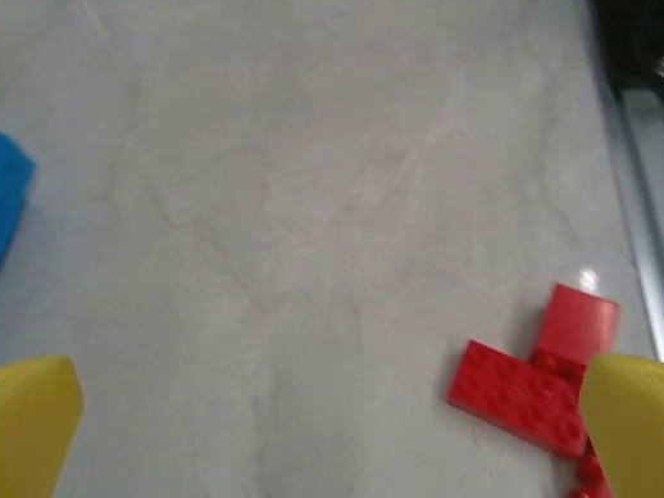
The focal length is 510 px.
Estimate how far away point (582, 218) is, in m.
0.32
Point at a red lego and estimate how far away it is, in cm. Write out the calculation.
Position in the image: (496, 388)
Opposite edges: (510, 431), (539, 369)
Span in the image = √((539 − 510)² + (431 − 369)²) = 68 px
Real span ≈ 3.3 cm
Depth = focal length × real span ÷ span in the image = 510 × 3.3 ÷ 68 = 24.8 cm
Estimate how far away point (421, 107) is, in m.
0.39
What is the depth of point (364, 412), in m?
0.27
